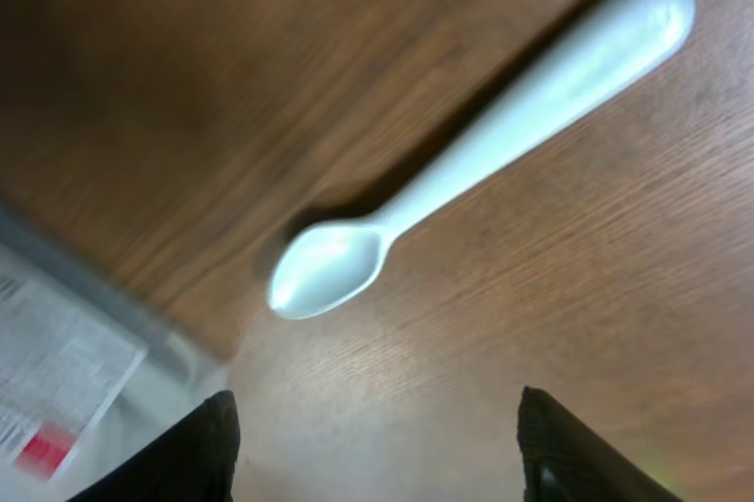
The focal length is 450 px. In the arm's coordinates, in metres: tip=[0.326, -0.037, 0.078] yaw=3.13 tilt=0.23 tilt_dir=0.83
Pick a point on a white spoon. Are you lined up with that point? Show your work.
White spoon: pixel (630, 34)
Where the gripper would land: (404, 220)
Gap right in the picture ≈ 0.055 m
Gap up in the picture ≈ 0.064 m
Picture right, in the arm's axes = (cos(yaw), sin(yaw)) = (cos(3.13), sin(3.13)) = (-1.000, 0.012)
Picture up, in the arm's axes = (-sin(yaw), cos(yaw)) = (-0.012, -1.000)
Move = gap right × picture right + gap up × picture up = 0.055 × (-1.000, 0.012) + 0.064 × (-0.012, -1.000) = (-0.056, -0.063) m
Target = tip + move = (0.326, -0.037) + (-0.056, -0.063) = (0.270, -0.100) m
Distance to move = √((-0.056)² + (-0.063)²) = 0.084 m
Lined up (within 0.02 m)? 0.084 ≥ 0.02, so no
